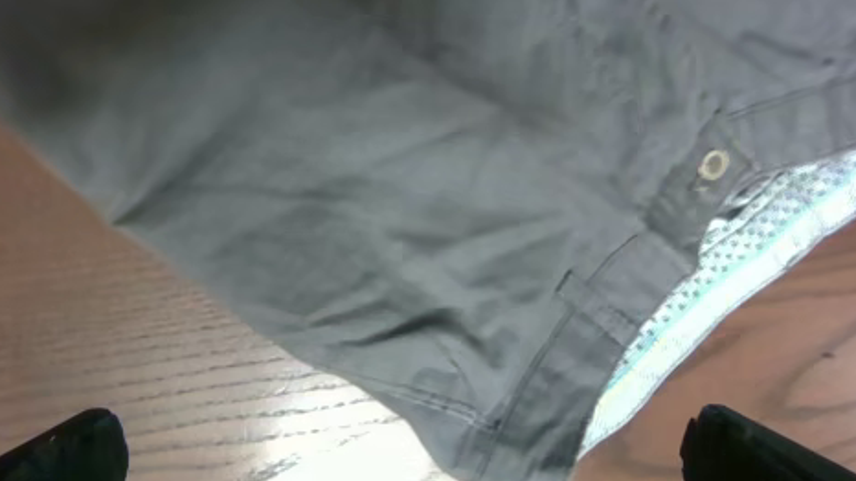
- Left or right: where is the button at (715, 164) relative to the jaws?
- Right
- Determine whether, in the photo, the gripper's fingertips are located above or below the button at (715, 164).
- Below
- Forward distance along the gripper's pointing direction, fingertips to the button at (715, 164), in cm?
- About 17.9cm
